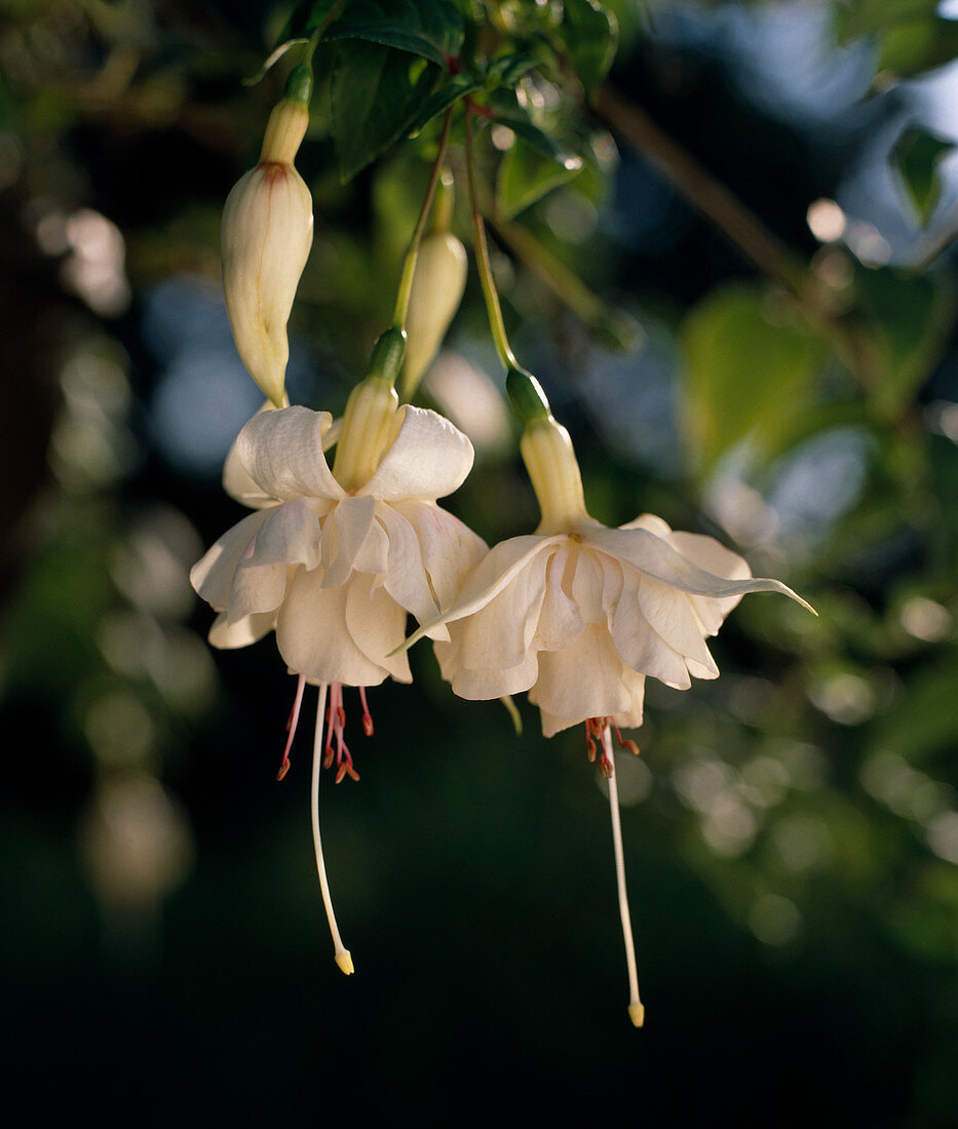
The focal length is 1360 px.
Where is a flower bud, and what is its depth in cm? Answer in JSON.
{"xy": [268, 247], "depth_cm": 20.2}
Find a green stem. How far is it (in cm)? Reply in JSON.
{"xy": [484, 256], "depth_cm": 22.2}
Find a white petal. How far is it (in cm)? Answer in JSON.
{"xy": [676, 566], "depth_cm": 20.5}
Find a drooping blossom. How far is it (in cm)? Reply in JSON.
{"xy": [590, 618], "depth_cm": 20.8}
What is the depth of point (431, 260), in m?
0.244
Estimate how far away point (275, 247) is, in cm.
20.2
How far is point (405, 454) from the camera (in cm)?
19.8
